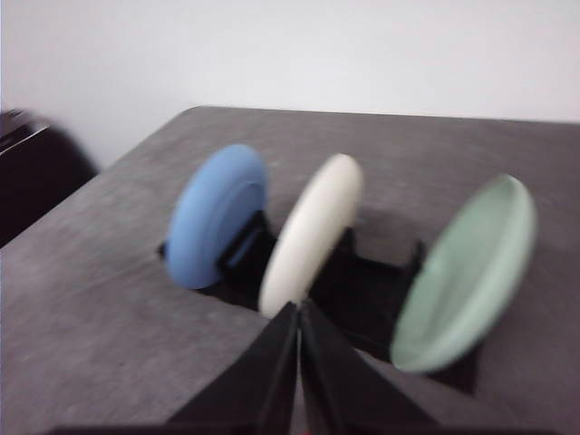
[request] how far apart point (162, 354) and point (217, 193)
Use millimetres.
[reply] 221mm.
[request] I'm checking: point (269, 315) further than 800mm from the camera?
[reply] No.
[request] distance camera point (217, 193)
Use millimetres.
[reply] 456mm.
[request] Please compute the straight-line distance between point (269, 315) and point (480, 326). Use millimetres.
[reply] 177mm.
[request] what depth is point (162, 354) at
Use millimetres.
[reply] 513mm.
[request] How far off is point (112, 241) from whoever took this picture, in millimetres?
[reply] 734mm.
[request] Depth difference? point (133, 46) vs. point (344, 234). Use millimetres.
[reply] 591mm.
